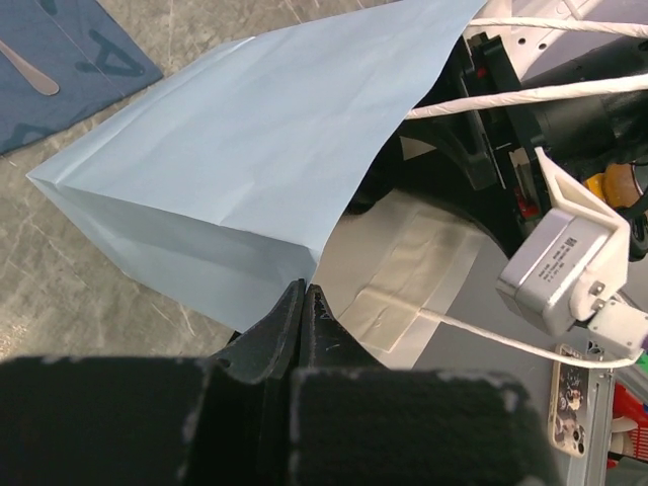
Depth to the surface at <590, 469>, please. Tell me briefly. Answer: The distance between the lens and the surface at <590, 469> is 0.565 metres.
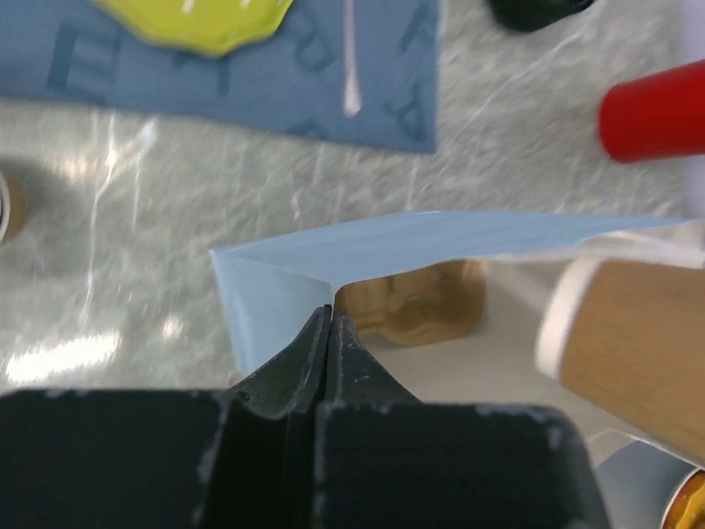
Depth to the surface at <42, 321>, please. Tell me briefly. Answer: The distance between the lens and the surface at <42, 321> is 0.342 metres.
